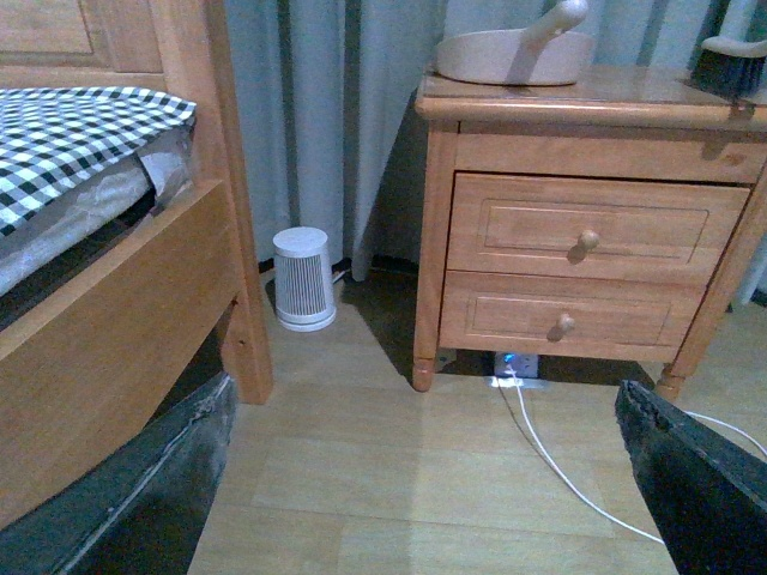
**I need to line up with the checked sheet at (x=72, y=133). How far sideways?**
Left: 27.2cm

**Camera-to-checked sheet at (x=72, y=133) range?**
40.3cm

